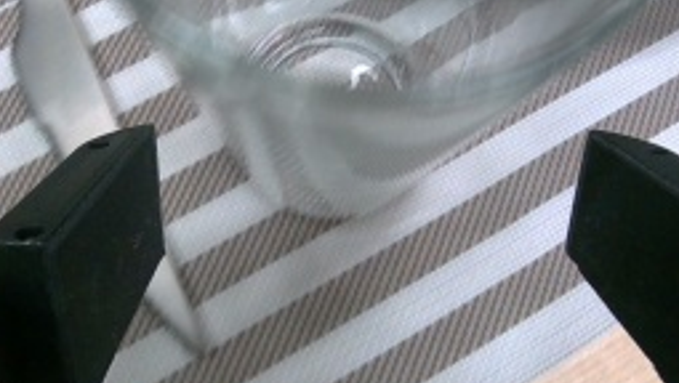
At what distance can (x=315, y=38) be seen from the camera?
0.531 ft

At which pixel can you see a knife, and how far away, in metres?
[49, 46], 0.155 metres

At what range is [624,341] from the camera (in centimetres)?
15.6

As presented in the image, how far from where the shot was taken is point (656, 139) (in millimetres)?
163

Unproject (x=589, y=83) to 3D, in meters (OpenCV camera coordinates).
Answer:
(0.071, -0.031, 0.165)

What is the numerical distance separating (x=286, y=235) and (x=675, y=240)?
0.095 m

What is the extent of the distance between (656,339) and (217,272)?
10.1 centimetres

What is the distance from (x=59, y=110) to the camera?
153 mm

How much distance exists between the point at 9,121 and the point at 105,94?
27mm

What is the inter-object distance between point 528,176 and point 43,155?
0.132m

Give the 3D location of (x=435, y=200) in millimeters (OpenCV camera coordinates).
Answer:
(26, 2, 157)

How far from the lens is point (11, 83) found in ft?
0.508

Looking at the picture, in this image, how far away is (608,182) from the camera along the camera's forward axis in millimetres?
94

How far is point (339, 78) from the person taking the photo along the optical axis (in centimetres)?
16.1

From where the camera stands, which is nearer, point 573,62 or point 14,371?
point 14,371

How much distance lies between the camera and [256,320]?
0.494 feet

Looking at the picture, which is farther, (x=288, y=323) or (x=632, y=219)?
(x=288, y=323)

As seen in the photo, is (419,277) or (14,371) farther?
(419,277)
